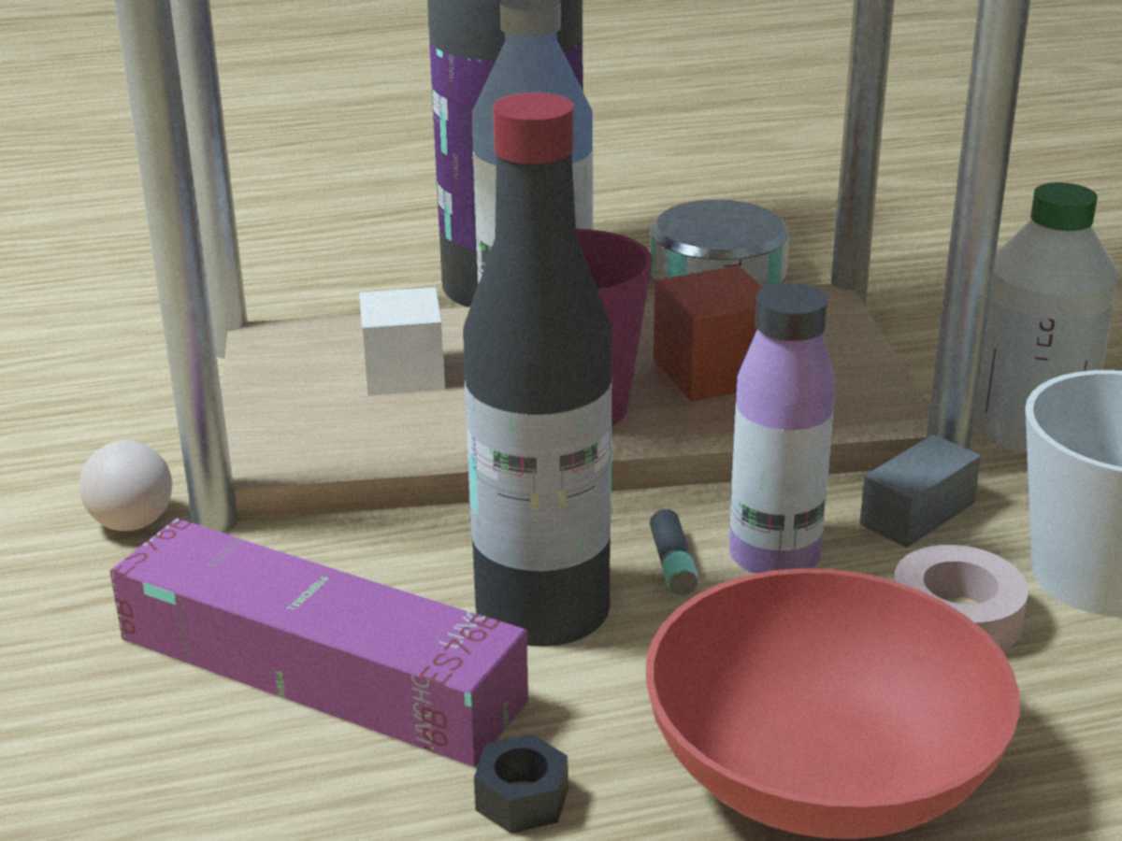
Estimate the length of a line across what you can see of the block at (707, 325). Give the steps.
True size ~ 6.9 cm
Opposite edges: (706, 398), (708, 270)
Size in pixels = sqrt((708 - 706)**2 + (398 - 270)**2) = 128 px
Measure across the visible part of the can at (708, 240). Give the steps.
True size ~ 8.3 cm
Opposite edges: (650, 237), (787, 246)
Size in pixels = sqrt((787 - 650)**2 + (246 - 237)**2) = 137 px
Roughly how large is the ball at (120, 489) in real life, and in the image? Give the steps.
True size ~ 4.1 cm
Opposite edges: (93, 517), (157, 453)
Size in pixels = sqrt((157 - 93)**2 + (517 - 453)**2) = 91 px
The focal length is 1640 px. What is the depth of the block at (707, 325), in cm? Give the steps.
Distance = focal length * true size / size in pixels = 1640 * 6.9 / 128 = 88.4 cm
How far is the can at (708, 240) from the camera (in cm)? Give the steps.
Distance = focal length * true size / size in pixels = 1640 * 8.3 / 137 = 99.4 cm
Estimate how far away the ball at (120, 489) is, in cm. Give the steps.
Distance = focal length * true size / size in pixels = 1640 * 4.1 / 91 = 73.9 cm
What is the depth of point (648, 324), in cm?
92.5
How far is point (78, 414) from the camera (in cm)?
87.9
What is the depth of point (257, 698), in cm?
67.5
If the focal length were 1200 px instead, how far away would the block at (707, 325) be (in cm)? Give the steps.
Distance = focal length * true size / size in pixels = 1200 * 6.9 / 128 = 64.7 cm
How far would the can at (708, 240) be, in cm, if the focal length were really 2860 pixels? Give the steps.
Distance = focal length * true size / size in pixels = 2860 * 8.3 / 137 = 173.3 cm
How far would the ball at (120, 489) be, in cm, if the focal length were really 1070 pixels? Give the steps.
Distance = focal length * true size / size in pixels = 1070 * 4.1 / 91 = 48.2 cm
